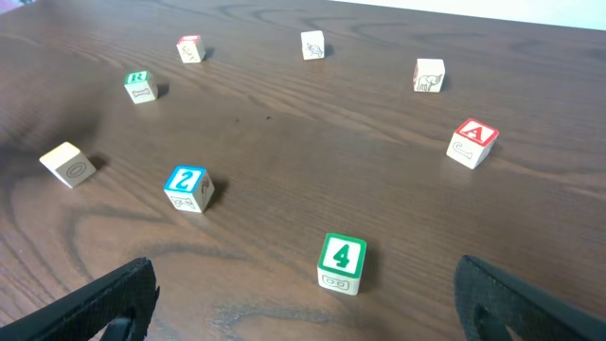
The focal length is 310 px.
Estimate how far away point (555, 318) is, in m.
0.060
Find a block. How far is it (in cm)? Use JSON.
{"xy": [344, 250], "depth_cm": 21.7}
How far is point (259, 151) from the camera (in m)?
0.333
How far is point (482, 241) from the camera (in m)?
0.244
